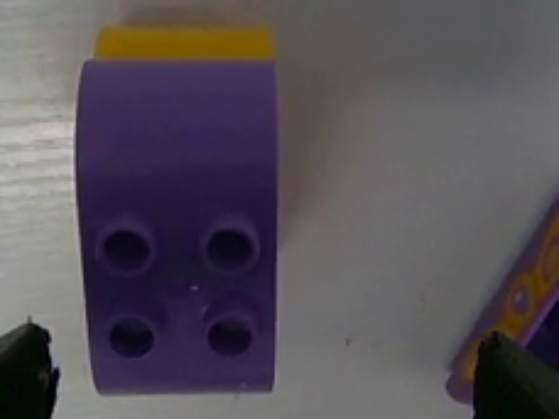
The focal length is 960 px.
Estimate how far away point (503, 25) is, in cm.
19.9
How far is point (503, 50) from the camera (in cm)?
20.1
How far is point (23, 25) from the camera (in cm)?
19.3
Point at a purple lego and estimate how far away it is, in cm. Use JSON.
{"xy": [177, 135], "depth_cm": 14.9}
